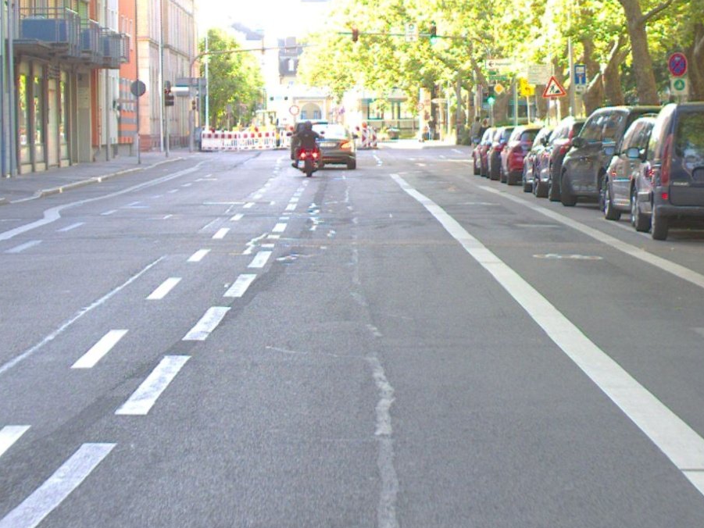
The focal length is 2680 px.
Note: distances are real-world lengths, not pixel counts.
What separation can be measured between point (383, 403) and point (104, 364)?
2502mm

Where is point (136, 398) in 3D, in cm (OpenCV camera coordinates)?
(-110, 69, 1376)

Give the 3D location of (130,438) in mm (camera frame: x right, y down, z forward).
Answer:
(-1012, 790, 12238)

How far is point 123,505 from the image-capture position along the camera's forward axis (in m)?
10.2

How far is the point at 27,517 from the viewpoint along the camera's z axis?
9.99 m

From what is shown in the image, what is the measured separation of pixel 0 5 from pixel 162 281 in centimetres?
4707

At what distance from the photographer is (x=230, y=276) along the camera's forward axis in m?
22.9

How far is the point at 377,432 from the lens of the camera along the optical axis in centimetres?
1240

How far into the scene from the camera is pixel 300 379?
48.3 feet

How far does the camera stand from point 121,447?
1193 centimetres

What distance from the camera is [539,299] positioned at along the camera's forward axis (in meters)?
20.4

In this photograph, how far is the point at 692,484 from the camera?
1078 centimetres

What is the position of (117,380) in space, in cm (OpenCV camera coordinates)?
(-127, 63, 1454)

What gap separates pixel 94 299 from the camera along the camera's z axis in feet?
66.7
